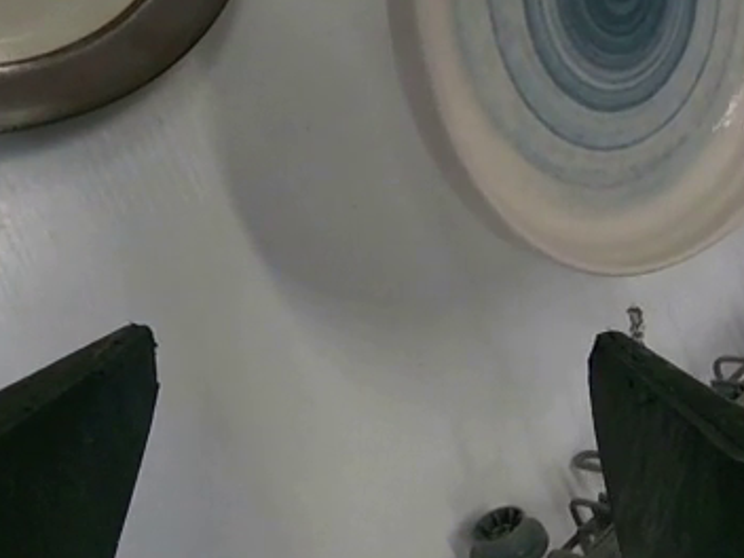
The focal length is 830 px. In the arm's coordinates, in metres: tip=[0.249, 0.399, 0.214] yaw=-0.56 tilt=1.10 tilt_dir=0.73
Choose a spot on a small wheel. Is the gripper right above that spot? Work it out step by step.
Small wheel: pixel (512, 542)
Spot straight below the gripper: (144, 356)
Offset right in the picture ~ 0.152 m
Offset up in the picture ~ -0.076 m
Picture right, in the arm's axes = (cos(yaw), sin(yaw)) = (cos(-0.56), sin(-0.56)) = (0.847, -0.531)
Picture up, in the arm's axes = (-sin(yaw), cos(yaw)) = (0.531, 0.847)
Move = offset right * picture right + offset up * picture up = 0.152 * (0.847, -0.531) + (-0.076) * (0.531, 0.847) = (0.088, -0.145) m
Target = tip + move = (0.249, 0.399) + (0.088, -0.145) = (0.337, 0.254) m
Distance to move = sqrt(0.088**2 + (-0.145)**2) = 0.170 m
Lined up (within 0.02 m)? 0.170 >= 0.02, so no
